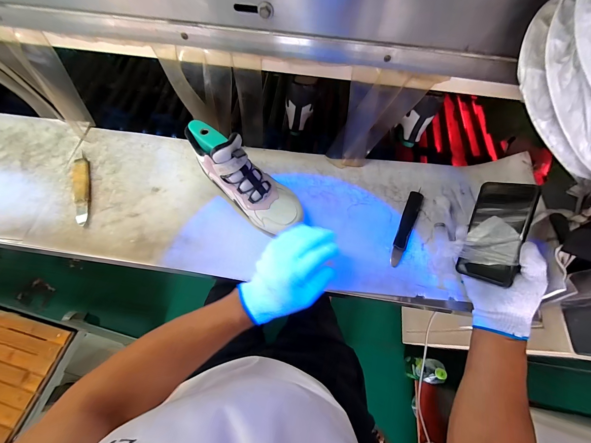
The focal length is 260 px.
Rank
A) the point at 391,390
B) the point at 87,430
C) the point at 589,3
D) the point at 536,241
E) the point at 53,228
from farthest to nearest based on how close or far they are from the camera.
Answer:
the point at 391,390 > the point at 53,228 > the point at 536,241 > the point at 87,430 > the point at 589,3

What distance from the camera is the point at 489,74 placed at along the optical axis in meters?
0.368

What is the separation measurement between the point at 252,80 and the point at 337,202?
11.06 inches

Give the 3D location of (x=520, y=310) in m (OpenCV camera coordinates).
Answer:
(0.343, 0.135, 0.390)

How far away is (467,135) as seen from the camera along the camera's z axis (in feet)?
2.314

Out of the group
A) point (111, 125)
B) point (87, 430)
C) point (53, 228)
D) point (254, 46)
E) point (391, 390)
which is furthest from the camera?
point (391, 390)

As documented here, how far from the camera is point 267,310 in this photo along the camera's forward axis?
37.8 cm

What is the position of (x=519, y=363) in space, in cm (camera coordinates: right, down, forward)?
(32.7, 20.8, 37.3)

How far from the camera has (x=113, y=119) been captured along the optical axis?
2.266ft

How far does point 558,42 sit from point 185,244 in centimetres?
57.7

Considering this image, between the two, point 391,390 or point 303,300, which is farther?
point 391,390

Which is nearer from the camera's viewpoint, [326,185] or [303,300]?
[303,300]

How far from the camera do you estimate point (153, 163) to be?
57.5 centimetres

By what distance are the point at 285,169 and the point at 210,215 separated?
7.54 inches

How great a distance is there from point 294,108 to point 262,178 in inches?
8.89

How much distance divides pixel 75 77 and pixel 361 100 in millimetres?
787

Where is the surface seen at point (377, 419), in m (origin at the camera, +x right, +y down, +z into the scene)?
(0.309, 0.743, 0.957)

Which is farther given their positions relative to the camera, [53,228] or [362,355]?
[362,355]

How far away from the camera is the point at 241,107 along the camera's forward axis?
1.720 feet

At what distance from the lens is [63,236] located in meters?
0.501

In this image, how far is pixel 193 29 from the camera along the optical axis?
38.4 cm

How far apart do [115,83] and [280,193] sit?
733 mm

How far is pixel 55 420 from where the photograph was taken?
262mm
